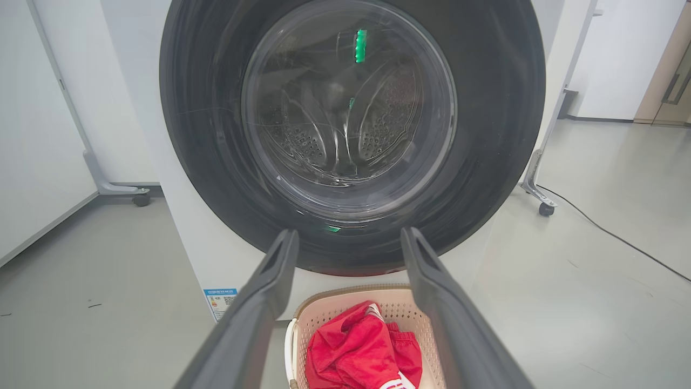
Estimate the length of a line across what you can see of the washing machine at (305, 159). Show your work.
Actual size ~ 51.3 cm
Opposite edges: (152, 159), (527, 159)
Apparent size = 527 - 152 = 375 px
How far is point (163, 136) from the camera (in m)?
0.370
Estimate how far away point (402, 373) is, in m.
0.451
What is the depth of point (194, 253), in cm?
46.3
